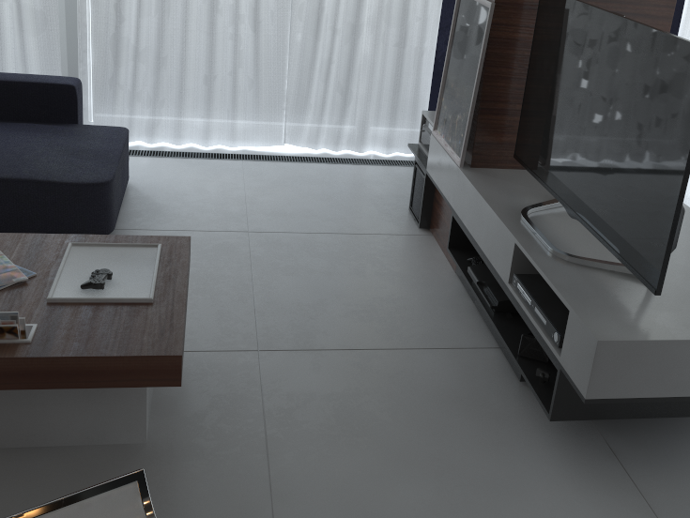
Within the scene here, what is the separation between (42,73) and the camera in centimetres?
479

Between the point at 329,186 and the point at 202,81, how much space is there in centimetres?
103

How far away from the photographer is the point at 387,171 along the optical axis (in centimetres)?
494

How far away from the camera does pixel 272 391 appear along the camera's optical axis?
2.79m

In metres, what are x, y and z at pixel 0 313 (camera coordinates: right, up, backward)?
(-0.93, -0.14, -2.32)

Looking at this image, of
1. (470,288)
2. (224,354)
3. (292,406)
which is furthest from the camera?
(470,288)

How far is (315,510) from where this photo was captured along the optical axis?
231cm

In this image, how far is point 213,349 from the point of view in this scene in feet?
9.85

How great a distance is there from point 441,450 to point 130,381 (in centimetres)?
95

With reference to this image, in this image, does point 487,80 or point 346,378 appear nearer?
point 346,378

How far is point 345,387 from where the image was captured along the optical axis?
2.85 meters

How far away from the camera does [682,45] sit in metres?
2.17

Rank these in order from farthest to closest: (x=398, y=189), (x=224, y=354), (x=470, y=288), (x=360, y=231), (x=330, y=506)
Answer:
1. (x=398, y=189)
2. (x=360, y=231)
3. (x=470, y=288)
4. (x=224, y=354)
5. (x=330, y=506)

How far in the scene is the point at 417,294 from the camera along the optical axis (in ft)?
11.5

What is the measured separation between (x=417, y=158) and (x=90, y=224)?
63.5 inches

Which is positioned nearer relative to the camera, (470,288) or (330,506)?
(330,506)

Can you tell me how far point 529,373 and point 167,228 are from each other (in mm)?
1909

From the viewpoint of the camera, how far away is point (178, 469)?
242 centimetres

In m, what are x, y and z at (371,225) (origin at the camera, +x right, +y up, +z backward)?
(0.13, 0.17, -4.15)

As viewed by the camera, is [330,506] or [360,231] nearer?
[330,506]

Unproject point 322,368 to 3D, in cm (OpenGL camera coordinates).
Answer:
(-8, -38, -294)

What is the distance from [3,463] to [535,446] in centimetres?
156

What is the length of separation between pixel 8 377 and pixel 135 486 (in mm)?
1101
